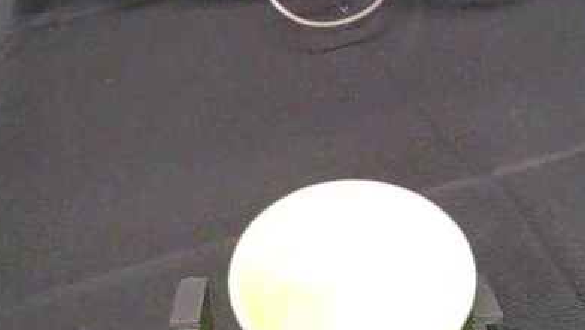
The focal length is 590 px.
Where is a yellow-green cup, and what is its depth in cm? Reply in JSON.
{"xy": [345, 256], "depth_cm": 19.2}
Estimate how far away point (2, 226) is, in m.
0.297
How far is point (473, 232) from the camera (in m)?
0.264
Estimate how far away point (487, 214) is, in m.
0.270
